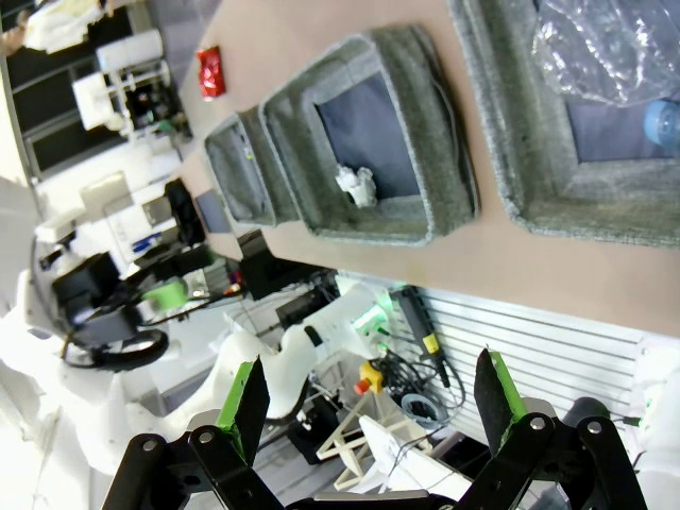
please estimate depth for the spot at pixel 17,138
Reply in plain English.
The camera is 3.59 metres from the spot at pixel 17,138.
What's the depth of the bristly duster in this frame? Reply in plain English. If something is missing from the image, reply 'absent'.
absent
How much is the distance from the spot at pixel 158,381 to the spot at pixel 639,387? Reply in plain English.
5.71 metres or so.
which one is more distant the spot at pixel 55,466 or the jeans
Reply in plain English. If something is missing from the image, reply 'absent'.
absent
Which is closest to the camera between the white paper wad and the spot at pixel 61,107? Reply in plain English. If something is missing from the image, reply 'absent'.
Looks like the white paper wad.
